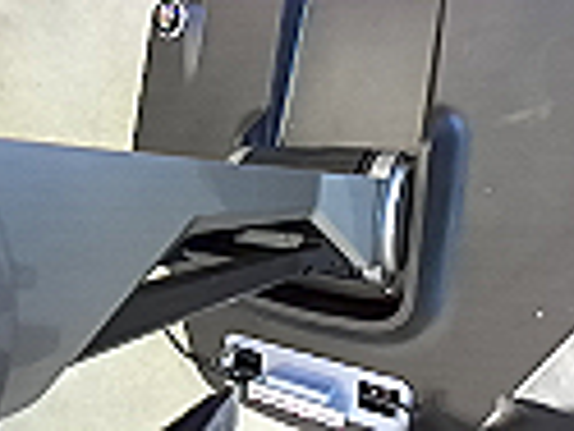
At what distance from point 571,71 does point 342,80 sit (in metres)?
0.23

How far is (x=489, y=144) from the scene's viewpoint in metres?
0.36

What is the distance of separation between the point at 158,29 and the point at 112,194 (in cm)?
52.5

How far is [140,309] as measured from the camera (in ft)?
0.53

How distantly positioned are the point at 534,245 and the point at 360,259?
0.16 m

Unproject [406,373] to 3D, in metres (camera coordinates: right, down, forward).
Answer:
(0.112, 0.150, 0.385)

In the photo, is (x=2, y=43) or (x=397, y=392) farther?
(x=2, y=43)

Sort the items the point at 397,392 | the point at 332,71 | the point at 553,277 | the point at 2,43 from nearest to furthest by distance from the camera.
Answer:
1. the point at 553,277
2. the point at 397,392
3. the point at 332,71
4. the point at 2,43

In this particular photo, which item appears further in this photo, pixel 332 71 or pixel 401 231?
pixel 332 71

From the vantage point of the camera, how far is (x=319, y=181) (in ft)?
0.85

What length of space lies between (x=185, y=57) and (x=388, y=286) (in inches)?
16.15

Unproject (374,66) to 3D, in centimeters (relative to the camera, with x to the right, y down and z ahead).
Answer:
(10.1, -17.2, 47.3)

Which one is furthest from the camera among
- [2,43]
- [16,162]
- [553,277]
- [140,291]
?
[2,43]

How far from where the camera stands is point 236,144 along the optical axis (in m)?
0.51

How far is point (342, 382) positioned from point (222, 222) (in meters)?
0.30

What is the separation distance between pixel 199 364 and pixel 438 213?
0.34 metres

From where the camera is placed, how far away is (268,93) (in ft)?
1.64

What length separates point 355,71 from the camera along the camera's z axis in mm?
484

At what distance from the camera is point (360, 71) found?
481mm

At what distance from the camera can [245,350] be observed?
0.49 metres

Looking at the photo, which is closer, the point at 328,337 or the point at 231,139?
the point at 328,337

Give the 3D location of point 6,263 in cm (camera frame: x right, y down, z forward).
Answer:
(-7.1, 1.2, 11.0)

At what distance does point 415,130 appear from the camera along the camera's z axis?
43.0 cm
